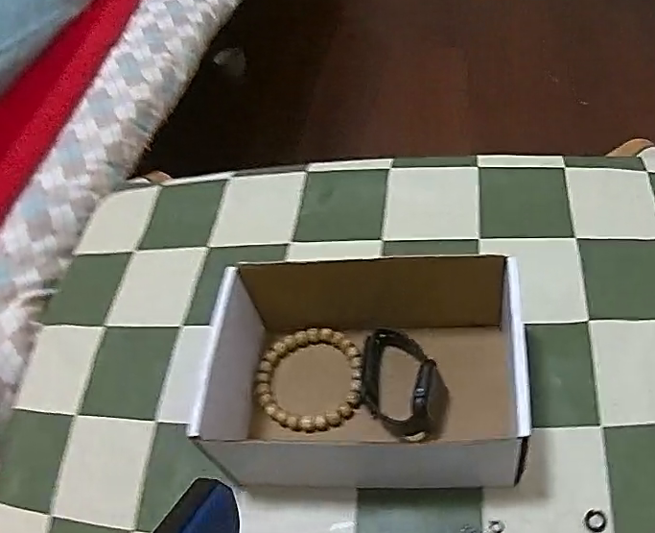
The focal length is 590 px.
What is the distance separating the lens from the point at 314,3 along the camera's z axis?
5.984 ft

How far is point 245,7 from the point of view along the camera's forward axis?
1.899m

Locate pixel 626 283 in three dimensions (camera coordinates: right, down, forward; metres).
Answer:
(0.216, 0.011, 0.391)

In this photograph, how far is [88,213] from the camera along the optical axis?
2.032 feet

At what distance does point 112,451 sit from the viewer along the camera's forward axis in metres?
0.393

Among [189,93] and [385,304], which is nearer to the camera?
[385,304]

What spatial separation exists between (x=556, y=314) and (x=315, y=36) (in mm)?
1466

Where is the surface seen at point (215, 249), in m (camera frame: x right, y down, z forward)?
(-0.096, -0.015, 0.499)

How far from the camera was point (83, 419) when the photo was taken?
0.416 m

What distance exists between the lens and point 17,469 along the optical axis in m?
0.399

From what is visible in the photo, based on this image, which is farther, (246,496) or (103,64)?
(103,64)

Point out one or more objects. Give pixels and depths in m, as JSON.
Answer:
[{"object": "box", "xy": [362, 458], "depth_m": 0.300}]

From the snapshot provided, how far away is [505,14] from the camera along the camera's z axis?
159.1cm

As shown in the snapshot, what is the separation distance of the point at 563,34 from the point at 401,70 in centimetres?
48.5

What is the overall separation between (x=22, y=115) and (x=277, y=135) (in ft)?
2.448

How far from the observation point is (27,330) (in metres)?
0.506

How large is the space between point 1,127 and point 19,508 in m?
0.480

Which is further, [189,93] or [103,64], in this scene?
[189,93]
